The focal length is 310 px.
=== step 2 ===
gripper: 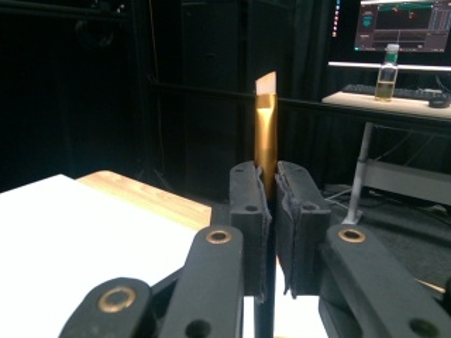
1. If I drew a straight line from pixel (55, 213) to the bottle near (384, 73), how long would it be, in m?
1.18m
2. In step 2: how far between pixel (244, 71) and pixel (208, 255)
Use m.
1.50m
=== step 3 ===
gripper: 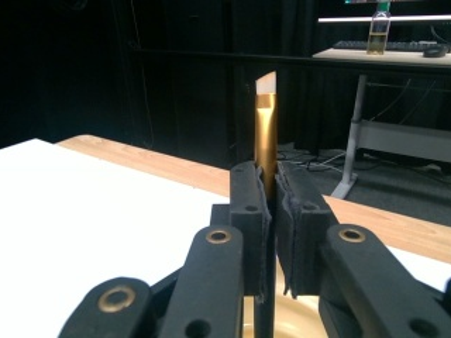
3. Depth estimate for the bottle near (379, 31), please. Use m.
1.09m
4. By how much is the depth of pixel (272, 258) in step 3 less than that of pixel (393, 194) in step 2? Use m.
1.77m
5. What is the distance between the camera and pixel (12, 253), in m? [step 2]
0.42m
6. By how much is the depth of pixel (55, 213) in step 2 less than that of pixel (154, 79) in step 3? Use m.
1.01m
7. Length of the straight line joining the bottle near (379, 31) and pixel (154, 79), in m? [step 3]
1.01m
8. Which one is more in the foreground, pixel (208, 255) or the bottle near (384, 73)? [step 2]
Pixel (208, 255)
